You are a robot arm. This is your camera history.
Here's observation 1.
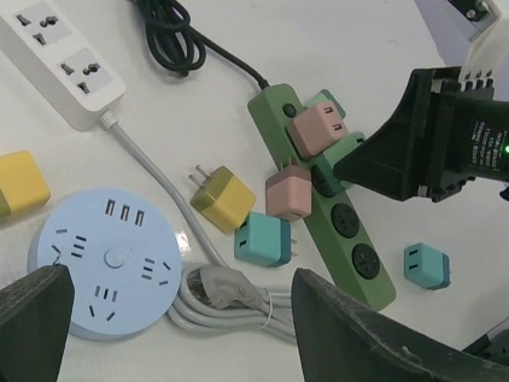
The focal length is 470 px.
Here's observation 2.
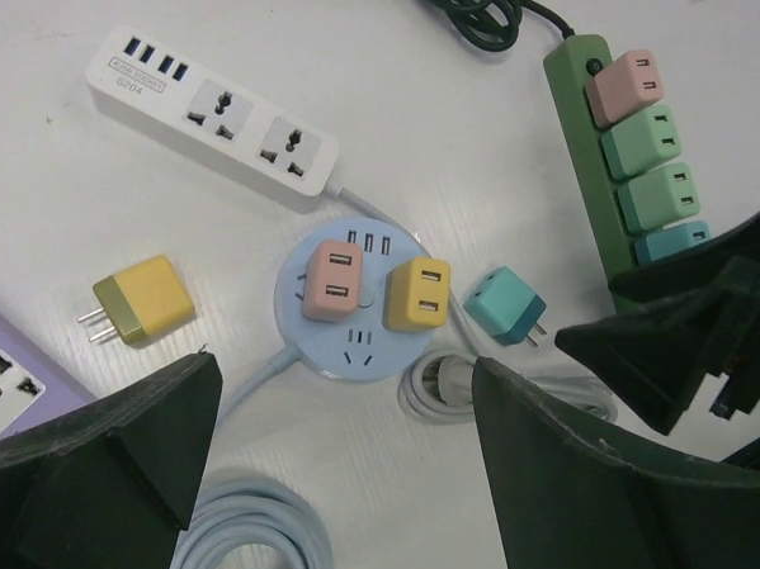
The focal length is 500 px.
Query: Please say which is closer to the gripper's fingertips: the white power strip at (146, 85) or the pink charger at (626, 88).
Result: white power strip
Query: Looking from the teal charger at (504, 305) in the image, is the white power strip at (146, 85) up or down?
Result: up
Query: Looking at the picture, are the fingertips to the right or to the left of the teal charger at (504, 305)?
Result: left
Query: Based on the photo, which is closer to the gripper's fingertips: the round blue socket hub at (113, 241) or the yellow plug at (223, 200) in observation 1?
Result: round blue socket hub
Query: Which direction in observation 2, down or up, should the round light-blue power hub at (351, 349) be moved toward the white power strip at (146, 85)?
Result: up
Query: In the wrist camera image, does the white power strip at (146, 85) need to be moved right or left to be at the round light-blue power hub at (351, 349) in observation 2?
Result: right
